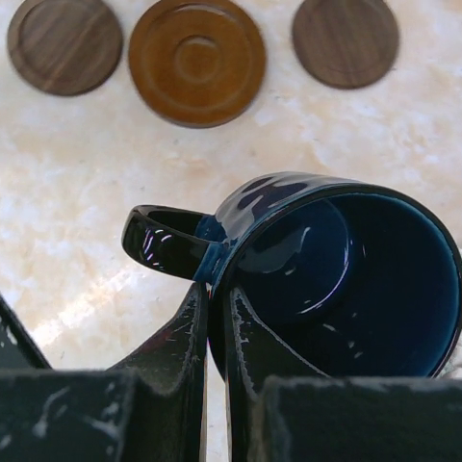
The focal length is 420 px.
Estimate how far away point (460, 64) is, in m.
0.35
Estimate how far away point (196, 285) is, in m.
0.14
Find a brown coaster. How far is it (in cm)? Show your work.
Location: (64, 40)
Edge pixels: (9, 48), (121, 48)
Size in the image = 121 - 9 = 112 px
True size ≈ 8.8 cm
Depth = focal length * true size / size in the image = 420 * 8.8 / 112 = 33.0 cm
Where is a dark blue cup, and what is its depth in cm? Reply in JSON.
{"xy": [339, 254], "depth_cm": 18.7}
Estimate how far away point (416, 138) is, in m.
0.34
